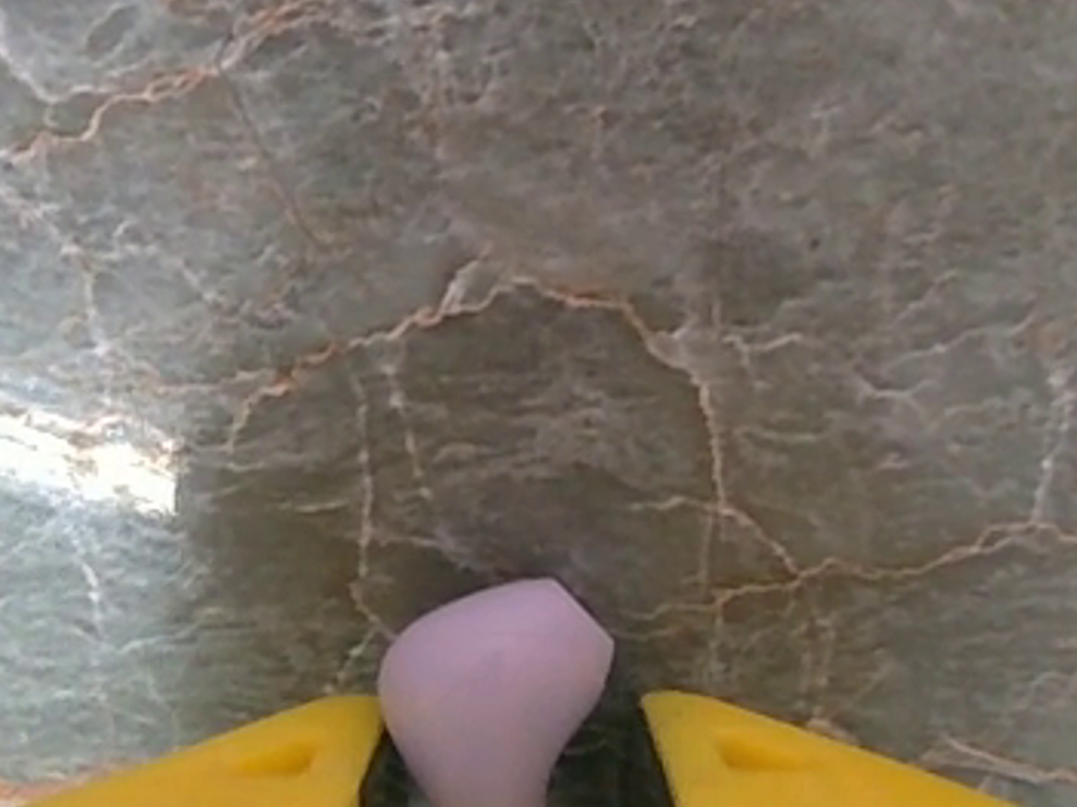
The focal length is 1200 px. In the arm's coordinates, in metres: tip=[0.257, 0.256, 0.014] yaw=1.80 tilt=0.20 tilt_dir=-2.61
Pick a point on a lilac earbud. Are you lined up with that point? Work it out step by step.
Lilac earbud: pixel (492, 679)
Spot straight below the gripper: (520, 744)
Error right in the image ~ -0.002 m
Error up in the image ~ 0.011 m
Image right, in the arm's axes = (cos(yaw), sin(yaw)) = (cos(1.80), sin(1.80)) = (-0.227, 0.974)
Image up, in the arm's axes = (-sin(yaw), cos(yaw)) = (-0.974, -0.227)
Move = error right * image right + error up * image up = -0.002 * (-0.227, 0.974) + 0.011 * (-0.974, -0.227) = (-0.010, -0.004) m
New position = tip + move = (0.257, 0.256) + (-0.010, -0.004) = (0.247, 0.252) m
Length of the move = sqrt((-0.010)**2 + (-0.004)**2) = 0.011 m
Lined up (within 0.02 m)? 0.011 < 0.02, so yes
